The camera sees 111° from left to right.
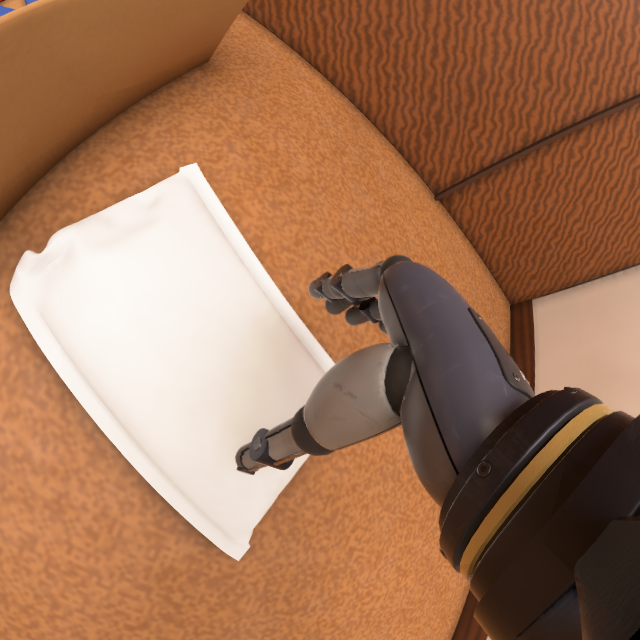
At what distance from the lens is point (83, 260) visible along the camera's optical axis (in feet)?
0.616

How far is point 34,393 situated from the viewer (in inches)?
7.00

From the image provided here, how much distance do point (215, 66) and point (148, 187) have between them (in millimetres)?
260

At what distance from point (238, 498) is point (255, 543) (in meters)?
0.075

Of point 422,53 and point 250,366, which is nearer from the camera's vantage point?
point 250,366

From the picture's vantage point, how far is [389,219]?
0.522 meters

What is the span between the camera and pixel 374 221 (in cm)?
49.2

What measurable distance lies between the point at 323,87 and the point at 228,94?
24.4 cm

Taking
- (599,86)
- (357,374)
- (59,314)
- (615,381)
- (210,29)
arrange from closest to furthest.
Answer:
(357,374), (59,314), (210,29), (599,86), (615,381)

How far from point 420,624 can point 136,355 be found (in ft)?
1.820

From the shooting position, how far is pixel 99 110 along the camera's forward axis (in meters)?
0.220

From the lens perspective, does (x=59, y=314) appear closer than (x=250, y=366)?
Yes

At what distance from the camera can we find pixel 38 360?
0.186m

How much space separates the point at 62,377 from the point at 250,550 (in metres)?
0.220

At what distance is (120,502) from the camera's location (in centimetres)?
19.7

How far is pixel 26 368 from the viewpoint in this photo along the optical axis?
178 mm

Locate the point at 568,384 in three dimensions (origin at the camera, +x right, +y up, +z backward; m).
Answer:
(0.538, -0.140, -0.564)

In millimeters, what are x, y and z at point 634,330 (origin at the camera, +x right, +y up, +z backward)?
(680, -23, -483)

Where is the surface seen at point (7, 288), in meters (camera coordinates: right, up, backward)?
(-0.247, 0.025, -0.177)

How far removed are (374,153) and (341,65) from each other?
0.654 feet

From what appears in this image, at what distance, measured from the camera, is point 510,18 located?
318 millimetres

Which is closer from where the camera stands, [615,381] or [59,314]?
[59,314]

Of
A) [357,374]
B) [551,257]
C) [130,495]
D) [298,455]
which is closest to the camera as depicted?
[357,374]
